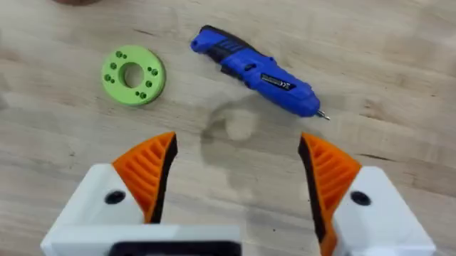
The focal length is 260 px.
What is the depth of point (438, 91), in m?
0.41
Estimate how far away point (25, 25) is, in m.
0.39
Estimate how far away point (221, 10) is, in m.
0.40
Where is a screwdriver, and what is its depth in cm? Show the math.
Position in the image: (257, 70)
Edges: (198, 34), (319, 108)
Size in the image = √((319 − 198)² + (108 − 34)²) = 142 px
True size ≈ 20.0 cm
Depth = focal length × true size ÷ size in the image = 260 × 20.0 ÷ 142 = 36.6 cm
